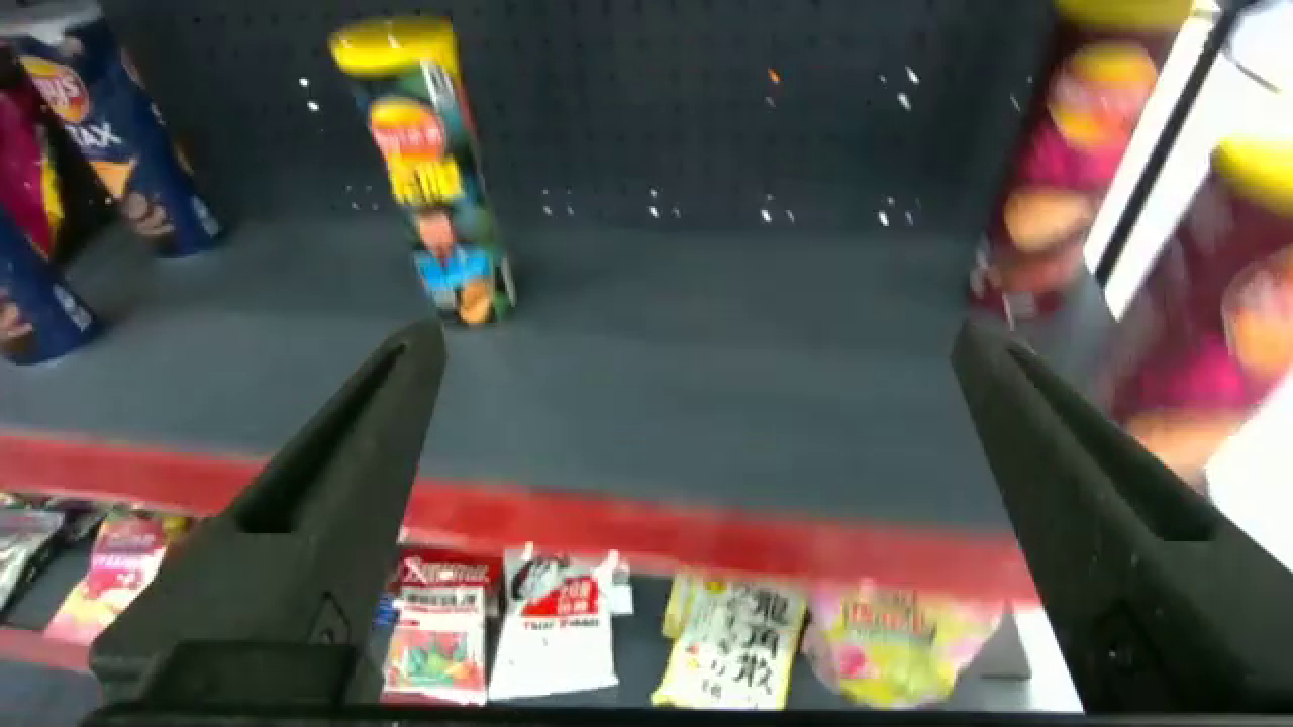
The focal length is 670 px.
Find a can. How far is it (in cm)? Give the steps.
Location: (73, 59)
Edges: (79, 148), (151, 101)
Size in pixels = sqrt((151 - 79)^2 + (148 - 101)^2) = 86 px
Physical size: about 6.6 cm
Depth = focal length * physical size / size in pixels = 670 * 6.6 / 86 = 51.4 cm
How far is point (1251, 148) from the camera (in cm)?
22.1
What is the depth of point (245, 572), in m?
0.073
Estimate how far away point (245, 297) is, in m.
0.567
